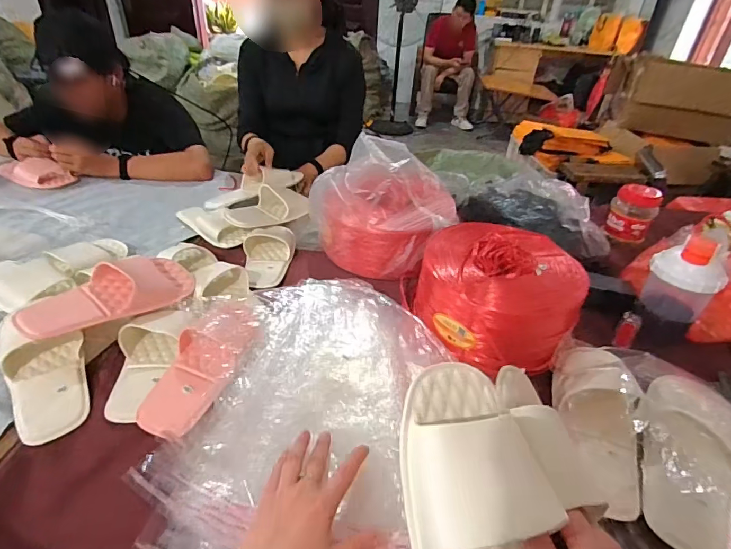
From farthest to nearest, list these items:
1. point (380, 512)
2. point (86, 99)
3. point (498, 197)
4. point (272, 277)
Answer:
point (86, 99)
point (498, 197)
point (272, 277)
point (380, 512)

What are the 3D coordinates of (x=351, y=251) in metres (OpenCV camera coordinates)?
(-0.028, -0.046, 0.857)

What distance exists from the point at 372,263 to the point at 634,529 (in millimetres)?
573

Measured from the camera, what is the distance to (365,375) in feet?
1.83

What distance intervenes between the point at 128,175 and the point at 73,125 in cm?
22.5

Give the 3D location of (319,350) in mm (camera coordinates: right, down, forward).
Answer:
(-65, 105, 586)

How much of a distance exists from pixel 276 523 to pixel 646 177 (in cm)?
263.7

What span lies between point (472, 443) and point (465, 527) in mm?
58

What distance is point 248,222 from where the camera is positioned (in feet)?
3.31

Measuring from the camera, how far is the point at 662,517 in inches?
18.75

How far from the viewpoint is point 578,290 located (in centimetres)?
65.9

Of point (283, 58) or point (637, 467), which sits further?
point (283, 58)

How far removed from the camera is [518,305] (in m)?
0.66

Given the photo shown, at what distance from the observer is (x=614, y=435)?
0.56 m

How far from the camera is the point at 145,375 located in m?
0.60

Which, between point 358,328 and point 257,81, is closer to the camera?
point 358,328

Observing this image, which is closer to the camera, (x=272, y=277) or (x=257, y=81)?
(x=272, y=277)

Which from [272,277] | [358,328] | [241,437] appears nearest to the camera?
[241,437]

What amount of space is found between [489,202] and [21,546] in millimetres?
994

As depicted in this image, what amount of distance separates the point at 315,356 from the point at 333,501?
0.21 meters

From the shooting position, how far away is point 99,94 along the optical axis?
1296mm

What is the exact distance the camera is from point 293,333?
1.983ft

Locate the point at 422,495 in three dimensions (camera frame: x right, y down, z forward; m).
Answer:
(0.043, 0.167, 0.317)
